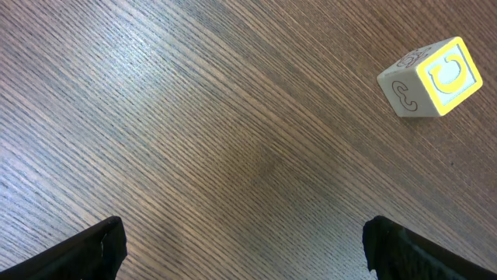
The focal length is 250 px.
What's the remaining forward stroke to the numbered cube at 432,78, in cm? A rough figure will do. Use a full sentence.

Projected onto the approach axis, the distance from the fingertips to the numbered cube at 432,78 comes to 6 centimetres.

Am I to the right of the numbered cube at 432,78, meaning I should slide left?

no

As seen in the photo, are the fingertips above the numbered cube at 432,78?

No.

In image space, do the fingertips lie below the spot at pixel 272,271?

No.

